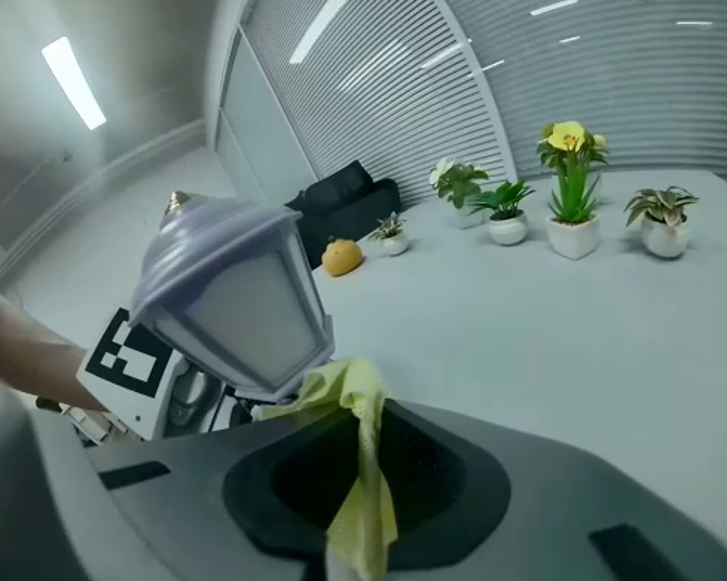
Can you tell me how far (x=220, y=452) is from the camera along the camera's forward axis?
1.98 inches

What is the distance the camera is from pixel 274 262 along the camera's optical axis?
2.60 inches

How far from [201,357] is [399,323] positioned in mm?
232

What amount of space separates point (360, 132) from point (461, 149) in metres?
0.513

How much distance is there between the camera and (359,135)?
0.955 meters

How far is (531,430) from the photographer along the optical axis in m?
0.112

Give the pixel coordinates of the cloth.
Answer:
(360,482)

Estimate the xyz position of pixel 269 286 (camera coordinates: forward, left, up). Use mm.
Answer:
(67, 29, 1)

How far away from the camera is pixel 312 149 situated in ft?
4.111

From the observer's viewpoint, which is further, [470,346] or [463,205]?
[463,205]

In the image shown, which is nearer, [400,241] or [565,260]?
[565,260]

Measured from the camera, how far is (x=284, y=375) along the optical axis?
0.080 metres

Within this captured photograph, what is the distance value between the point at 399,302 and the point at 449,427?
24.9cm

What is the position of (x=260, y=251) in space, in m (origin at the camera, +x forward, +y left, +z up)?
(0.061, 0.030, 0.011)

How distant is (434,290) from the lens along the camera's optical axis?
30.3cm

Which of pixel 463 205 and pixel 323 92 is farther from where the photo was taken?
pixel 323 92

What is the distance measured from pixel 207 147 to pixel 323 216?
10.733 feet

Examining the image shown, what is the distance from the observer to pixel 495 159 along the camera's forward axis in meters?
0.616
